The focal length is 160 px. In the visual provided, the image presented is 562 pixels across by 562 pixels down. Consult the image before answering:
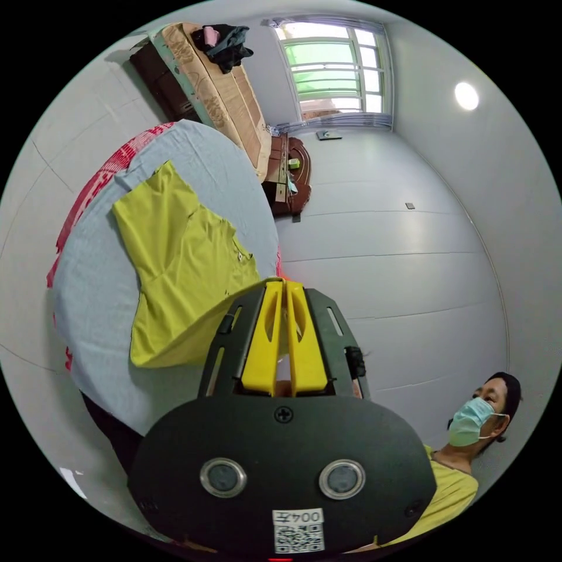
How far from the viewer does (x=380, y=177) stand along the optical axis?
159.7 cm

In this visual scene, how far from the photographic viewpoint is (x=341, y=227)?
1.471 metres

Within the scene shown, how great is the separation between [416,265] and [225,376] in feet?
5.384

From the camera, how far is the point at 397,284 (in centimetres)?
116.8

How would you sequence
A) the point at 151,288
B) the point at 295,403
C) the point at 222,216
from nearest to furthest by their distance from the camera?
the point at 295,403, the point at 151,288, the point at 222,216

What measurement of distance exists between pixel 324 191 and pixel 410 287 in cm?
138.2

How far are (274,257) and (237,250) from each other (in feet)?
1.714

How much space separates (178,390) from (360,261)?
144.0 centimetres

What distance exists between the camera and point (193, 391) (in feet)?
1.024

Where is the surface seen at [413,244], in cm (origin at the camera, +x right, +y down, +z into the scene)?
(120.8, -39.2, 122.7)

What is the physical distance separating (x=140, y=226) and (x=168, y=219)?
7.0 centimetres

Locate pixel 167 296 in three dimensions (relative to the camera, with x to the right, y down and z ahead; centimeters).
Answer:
(-23.0, 1.8, 28.2)

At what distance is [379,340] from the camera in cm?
108.9

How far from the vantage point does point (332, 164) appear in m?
1.868

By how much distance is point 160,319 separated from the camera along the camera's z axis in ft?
0.860

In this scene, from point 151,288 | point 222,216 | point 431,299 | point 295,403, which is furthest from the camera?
point 431,299

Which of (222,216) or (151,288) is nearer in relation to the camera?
(151,288)

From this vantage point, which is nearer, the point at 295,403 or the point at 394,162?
the point at 295,403

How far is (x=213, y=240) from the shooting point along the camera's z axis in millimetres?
465

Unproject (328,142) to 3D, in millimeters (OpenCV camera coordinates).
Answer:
(777, -2489, 2134)

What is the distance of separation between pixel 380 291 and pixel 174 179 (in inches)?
55.28

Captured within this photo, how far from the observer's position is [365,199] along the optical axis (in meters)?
1.520
